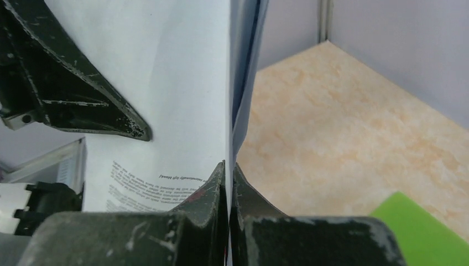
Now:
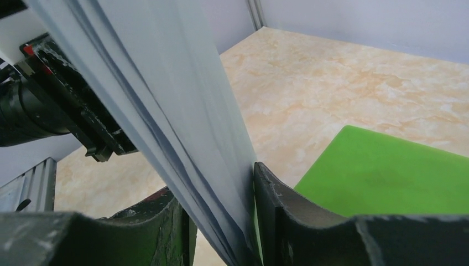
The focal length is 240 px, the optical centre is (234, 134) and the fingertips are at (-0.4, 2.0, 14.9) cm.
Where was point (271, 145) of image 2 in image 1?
[322, 192]
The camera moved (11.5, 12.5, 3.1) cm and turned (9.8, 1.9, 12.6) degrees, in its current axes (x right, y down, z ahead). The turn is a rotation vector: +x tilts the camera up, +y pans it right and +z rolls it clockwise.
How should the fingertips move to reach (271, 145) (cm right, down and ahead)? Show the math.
In image 1: (322, 192)
Lens distortion: small
With the camera's turn undone = (322, 192) rotated by (-9.8, -1.9, -12.6) degrees = (333, 215)
Disparity in y = 215 − 145 = 70 px
Pixels from centre = 215 − 134 = 81 px
Depth = (focal length × move down − pixels from centre × move ahead) / disparity = (240 × 12.5 − 81 × 3.1) / 70 = (3000 − 251.1) / 70 = 2748.9 / 70 = 39.3 cm
Right of the camera = (x − centre x) × depth / focal length = (271 − 234) × 39.3 / 240 = 6.1 cm
Down from the camera = (y − centre y) × depth / focal length = (145 − 134) × 39.3 / 240 = 1.8 cm
Offset = (right, down, depth) − fingertips = (6.1, 1.8, 39.3) − (-0.4, 2.0, 14.9) = (6.5, -0.2, 24.4) cm
Between the fingers? no
